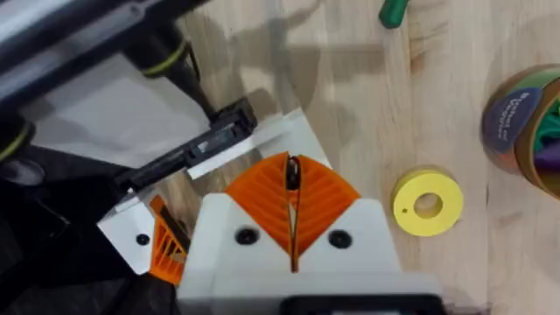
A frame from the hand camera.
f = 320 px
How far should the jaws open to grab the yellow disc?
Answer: 8.8 cm
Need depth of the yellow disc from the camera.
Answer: 41.6 cm
